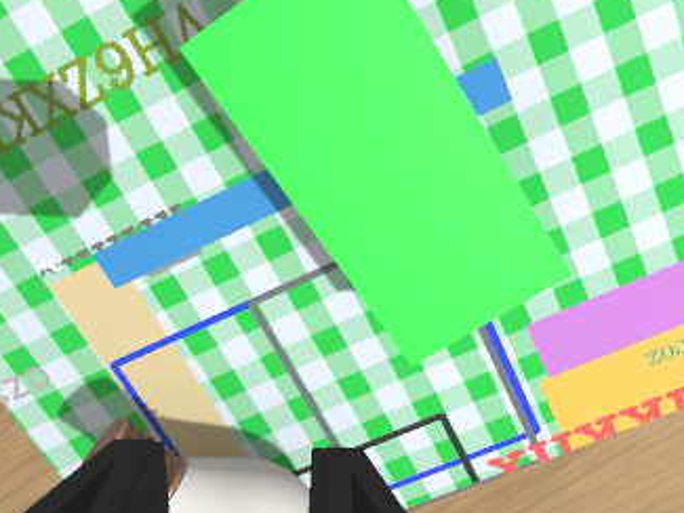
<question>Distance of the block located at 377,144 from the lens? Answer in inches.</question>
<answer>Roughly 7.2 inches</answer>
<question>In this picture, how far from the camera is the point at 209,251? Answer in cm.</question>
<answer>Roughly 24.6 centimeters</answer>
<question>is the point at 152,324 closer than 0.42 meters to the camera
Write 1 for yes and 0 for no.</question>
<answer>1</answer>
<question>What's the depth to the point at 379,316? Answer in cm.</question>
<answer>Roughly 20.1 centimeters</answer>
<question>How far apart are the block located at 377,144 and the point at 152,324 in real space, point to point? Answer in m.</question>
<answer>Roughly 0.116 meters</answer>
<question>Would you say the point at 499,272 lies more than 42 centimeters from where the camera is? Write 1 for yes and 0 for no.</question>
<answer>0</answer>
